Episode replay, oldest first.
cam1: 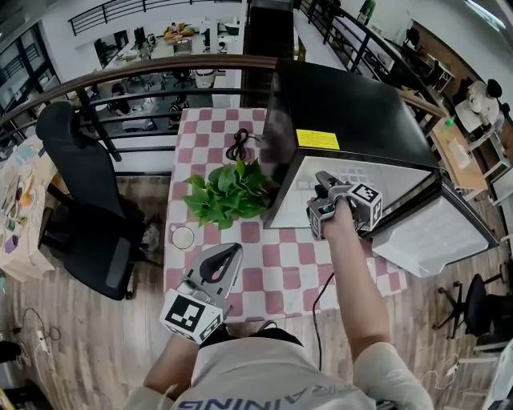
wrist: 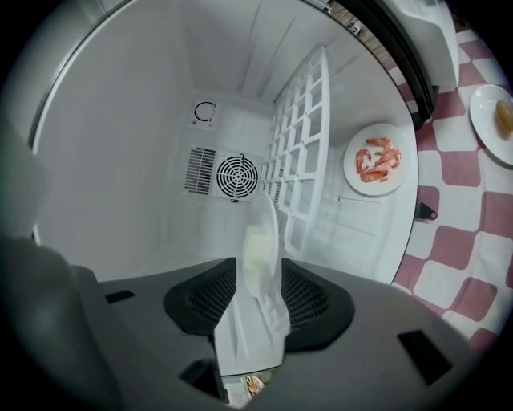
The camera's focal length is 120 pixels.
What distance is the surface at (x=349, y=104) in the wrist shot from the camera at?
15.6 cm
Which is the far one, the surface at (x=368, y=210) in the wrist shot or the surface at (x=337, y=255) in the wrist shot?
The surface at (x=337, y=255) in the wrist shot
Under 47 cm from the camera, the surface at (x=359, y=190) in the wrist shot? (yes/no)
Yes
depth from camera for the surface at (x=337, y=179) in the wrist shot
28.5 cm
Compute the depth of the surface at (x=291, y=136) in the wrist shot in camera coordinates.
13.7 cm
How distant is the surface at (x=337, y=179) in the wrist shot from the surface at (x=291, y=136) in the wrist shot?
22.7 cm
